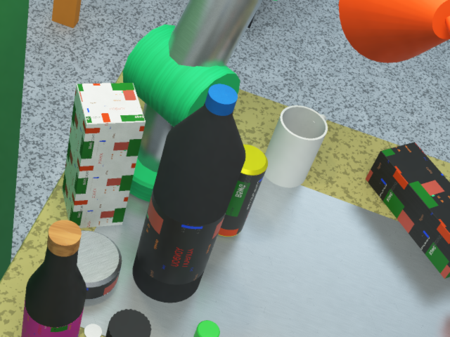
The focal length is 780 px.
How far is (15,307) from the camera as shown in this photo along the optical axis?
3.002ft

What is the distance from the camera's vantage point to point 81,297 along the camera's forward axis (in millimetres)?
777

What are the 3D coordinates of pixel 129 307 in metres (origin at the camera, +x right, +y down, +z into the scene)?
(-0.116, 0.170, 0.949)

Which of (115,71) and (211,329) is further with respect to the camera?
(115,71)

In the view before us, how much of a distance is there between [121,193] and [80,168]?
77 millimetres

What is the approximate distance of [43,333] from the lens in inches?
31.05

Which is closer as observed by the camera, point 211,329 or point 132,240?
point 211,329

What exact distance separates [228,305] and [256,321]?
0.040 meters

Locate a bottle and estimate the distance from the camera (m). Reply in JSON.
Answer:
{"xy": [190, 199], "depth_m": 0.827}

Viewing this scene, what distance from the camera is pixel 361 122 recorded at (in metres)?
2.622

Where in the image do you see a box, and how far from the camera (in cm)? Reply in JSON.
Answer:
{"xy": [102, 153], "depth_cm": 91.7}

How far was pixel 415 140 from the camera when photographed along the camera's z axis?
2.626 m

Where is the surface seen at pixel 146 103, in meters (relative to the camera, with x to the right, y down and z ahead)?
(-0.101, -0.084, 1.001)

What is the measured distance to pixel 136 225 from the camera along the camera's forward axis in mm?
1039

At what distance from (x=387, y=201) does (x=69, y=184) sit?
1.569 ft

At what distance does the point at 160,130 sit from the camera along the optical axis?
3.318ft

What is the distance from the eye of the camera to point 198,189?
0.815 m

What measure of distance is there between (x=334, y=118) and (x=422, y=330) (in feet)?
5.313

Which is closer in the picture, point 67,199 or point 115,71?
point 67,199
